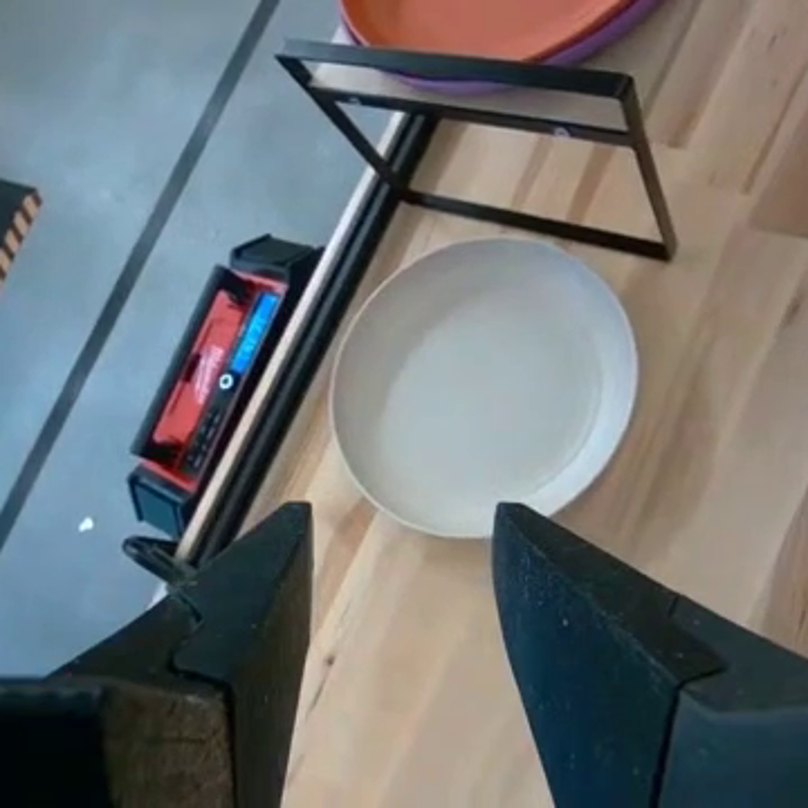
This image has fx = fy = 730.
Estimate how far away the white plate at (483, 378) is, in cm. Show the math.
True size ≈ 19.7 cm
Opposite edges: (338, 436), (631, 335)
Size in pixels = sqrt((631 - 338)^2 + (436 - 335)^2) = 310 px
Distance from the camera = focal length * true size / size in pixels = 730 * 19.7 / 310 = 46.4 cm
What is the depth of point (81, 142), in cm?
234.7
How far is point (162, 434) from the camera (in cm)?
120.5
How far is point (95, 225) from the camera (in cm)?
218.9
